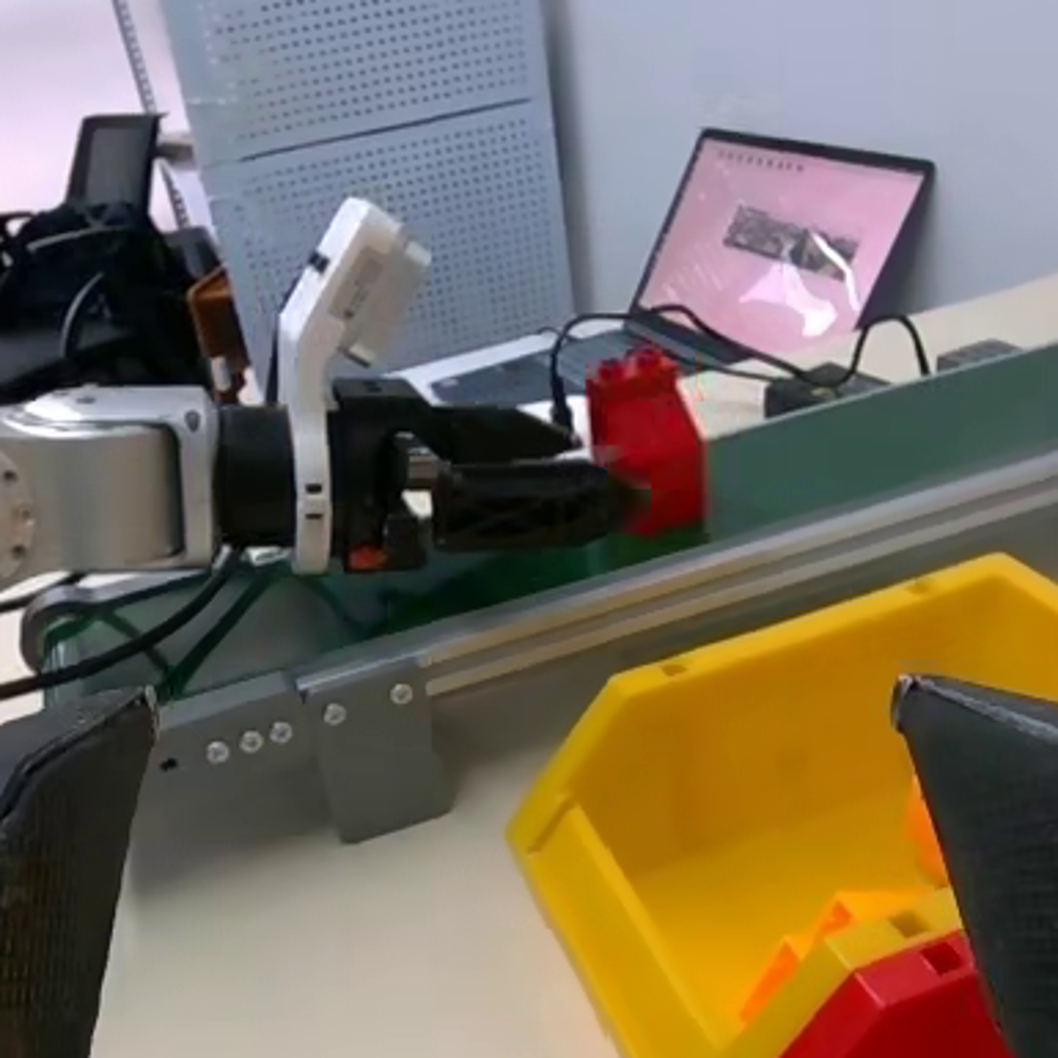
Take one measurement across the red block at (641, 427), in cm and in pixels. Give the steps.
Real span ≈ 6.3 cm
Edges: (619, 364), (676, 525)
Span in pixels = √((676 - 619)² + (525 - 364)²) = 171 px
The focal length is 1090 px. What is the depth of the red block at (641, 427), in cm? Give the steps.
Distance from the camera = focal length · real span / span in pixels = 1090 · 6.3 / 171 = 40.2 cm
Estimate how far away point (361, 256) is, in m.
0.356
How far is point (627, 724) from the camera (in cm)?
32.7
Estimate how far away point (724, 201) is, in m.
1.144
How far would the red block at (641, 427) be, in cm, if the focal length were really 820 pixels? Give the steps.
Distance from the camera = focal length · real span / span in pixels = 820 · 6.3 / 171 = 30.2 cm
